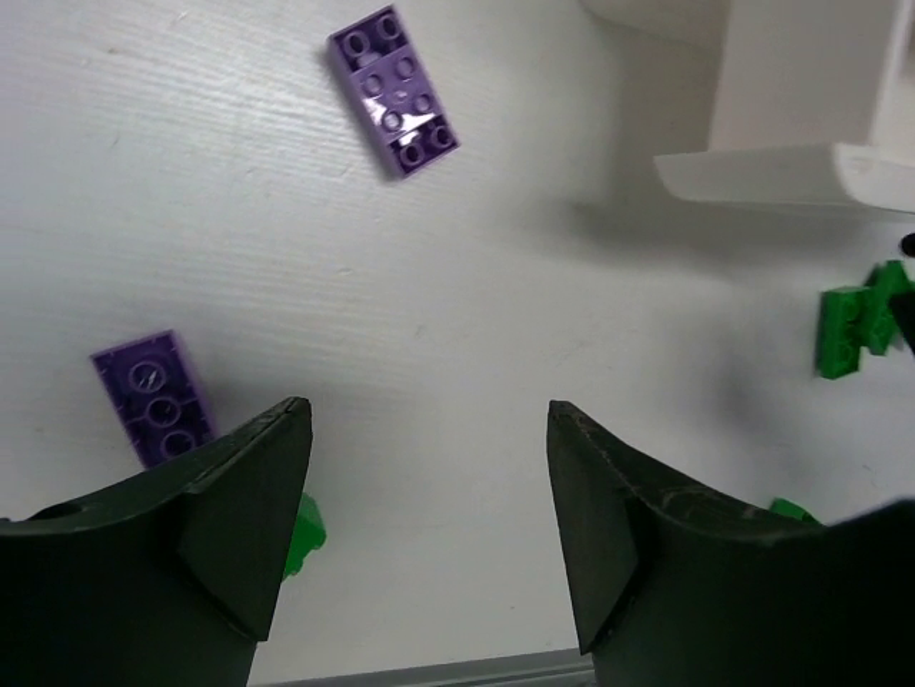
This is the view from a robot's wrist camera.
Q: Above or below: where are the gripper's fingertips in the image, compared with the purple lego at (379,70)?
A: Below.
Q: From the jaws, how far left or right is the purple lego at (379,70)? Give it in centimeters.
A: 2.4 cm left.
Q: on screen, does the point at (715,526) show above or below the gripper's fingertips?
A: Below.
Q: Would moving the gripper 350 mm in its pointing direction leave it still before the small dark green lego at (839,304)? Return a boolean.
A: False
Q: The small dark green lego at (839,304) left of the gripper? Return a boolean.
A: False
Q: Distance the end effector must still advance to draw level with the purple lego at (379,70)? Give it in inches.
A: 6.2 in.
